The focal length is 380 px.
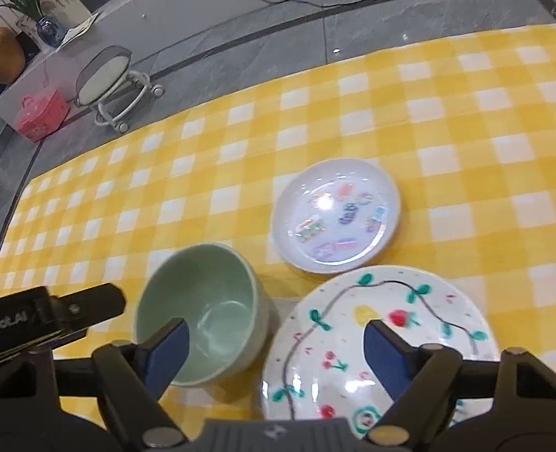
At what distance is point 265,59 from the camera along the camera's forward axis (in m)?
1.154

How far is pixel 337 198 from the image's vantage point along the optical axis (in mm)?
286

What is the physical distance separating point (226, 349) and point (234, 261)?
0.221ft

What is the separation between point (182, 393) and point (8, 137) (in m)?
2.581

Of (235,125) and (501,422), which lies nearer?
(501,422)

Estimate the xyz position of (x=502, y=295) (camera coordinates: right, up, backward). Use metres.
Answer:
(0.137, -0.042, -0.204)

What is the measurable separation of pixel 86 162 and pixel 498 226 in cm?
50.7

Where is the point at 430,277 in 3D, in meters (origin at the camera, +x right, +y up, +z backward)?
(0.092, -0.030, -0.218)

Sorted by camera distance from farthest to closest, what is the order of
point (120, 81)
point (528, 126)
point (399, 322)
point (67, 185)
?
point (120, 81) > point (67, 185) > point (528, 126) > point (399, 322)

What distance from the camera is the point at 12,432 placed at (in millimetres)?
47

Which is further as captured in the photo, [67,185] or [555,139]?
[67,185]

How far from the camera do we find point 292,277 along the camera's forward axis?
273 millimetres

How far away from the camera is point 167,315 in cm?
25.8

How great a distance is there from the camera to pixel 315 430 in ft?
0.187

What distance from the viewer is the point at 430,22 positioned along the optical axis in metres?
0.943

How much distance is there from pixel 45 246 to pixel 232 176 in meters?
0.287

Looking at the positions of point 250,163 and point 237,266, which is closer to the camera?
point 237,266

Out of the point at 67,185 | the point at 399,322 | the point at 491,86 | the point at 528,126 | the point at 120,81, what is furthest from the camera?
the point at 120,81

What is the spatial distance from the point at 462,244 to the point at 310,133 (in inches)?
6.61

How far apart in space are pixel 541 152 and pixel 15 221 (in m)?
0.694

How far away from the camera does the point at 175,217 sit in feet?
1.167

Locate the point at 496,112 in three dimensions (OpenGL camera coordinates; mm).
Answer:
(177, 93, -266)

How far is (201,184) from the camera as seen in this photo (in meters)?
0.362
